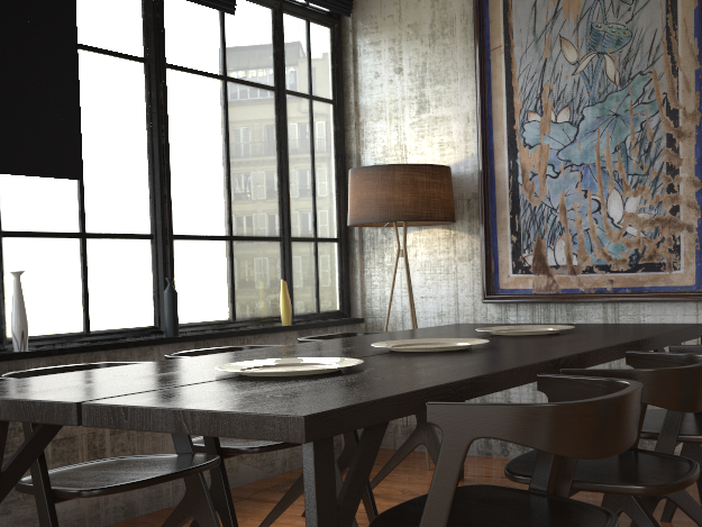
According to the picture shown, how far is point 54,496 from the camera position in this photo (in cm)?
370

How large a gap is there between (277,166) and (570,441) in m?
4.73

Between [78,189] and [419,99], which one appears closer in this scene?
[78,189]

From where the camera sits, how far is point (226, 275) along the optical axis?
6560mm

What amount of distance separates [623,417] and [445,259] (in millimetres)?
4554

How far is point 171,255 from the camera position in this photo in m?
6.12

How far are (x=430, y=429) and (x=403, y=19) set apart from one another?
319 cm

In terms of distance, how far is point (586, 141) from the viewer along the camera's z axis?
6.54m

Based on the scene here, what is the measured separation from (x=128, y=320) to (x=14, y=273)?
882 millimetres

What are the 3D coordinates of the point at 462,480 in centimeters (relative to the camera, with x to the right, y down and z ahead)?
(71, 138, 628)

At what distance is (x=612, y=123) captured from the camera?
21.1 ft

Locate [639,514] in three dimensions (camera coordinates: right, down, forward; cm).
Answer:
(119, 103, 398)

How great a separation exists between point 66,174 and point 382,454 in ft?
10.3

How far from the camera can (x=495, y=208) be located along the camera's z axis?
6.93 metres

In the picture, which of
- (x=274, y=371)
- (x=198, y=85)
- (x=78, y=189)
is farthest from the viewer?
(x=198, y=85)

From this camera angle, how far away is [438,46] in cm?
725

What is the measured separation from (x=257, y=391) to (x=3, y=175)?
2.82 meters

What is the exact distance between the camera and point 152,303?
603 cm

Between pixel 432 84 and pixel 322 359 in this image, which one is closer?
pixel 322 359

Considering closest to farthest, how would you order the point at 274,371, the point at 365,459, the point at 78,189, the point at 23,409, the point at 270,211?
the point at 365,459 → the point at 23,409 → the point at 274,371 → the point at 78,189 → the point at 270,211

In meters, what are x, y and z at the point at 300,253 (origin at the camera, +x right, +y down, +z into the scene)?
(-0.36, -0.07, 7.20)

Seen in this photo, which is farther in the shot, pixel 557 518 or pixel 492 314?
pixel 492 314

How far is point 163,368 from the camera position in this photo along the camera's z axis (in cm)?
391
